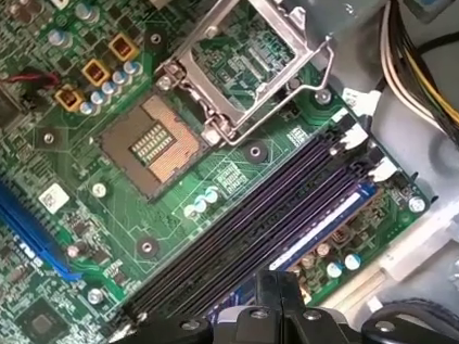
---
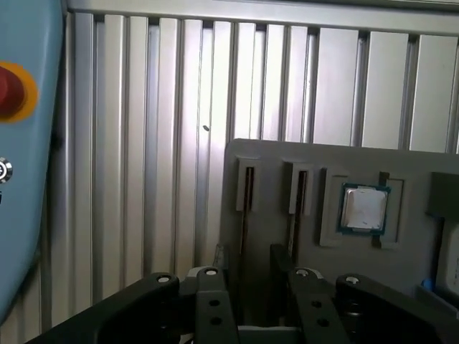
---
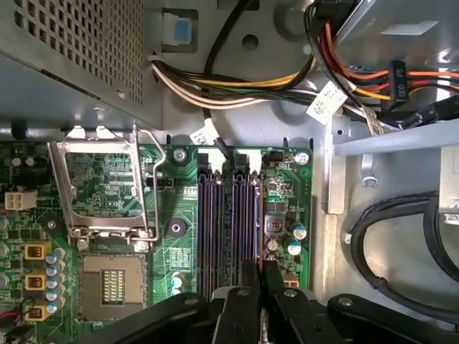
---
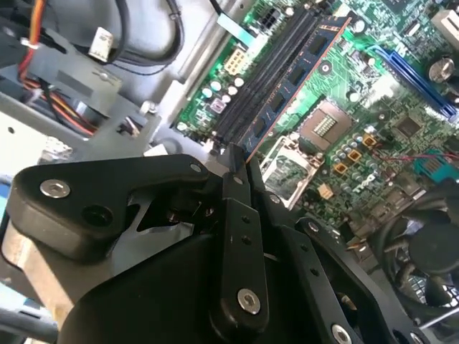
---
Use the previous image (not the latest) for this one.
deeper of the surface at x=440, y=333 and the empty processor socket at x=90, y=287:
The empty processor socket at x=90, y=287
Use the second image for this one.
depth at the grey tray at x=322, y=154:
0.212 m
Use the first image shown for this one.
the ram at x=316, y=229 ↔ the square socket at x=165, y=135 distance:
0.087 m
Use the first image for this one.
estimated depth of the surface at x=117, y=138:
0.216 m
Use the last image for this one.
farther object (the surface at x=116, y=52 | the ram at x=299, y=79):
The surface at x=116, y=52
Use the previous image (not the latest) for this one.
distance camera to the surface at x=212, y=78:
0.186 m
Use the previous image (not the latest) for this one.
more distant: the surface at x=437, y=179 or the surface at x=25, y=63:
The surface at x=437, y=179
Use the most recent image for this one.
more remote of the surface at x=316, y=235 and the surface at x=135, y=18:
The surface at x=135, y=18
